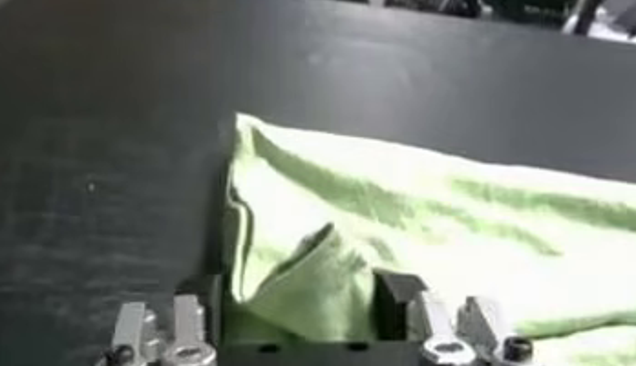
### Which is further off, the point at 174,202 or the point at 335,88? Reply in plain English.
Of the point at 174,202 and the point at 335,88, the one farther from the camera is the point at 335,88.

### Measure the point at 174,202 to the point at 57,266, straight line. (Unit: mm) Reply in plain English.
From the point at 174,202 to the point at 57,266 it is 63 millimeters.

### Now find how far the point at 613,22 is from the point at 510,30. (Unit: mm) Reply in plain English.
In the real scene, the point at 510,30 and the point at 613,22 are separated by 2730 millimeters, point to point.

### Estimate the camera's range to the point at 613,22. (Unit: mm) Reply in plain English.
The point at 613,22 is at a depth of 2952 millimeters.

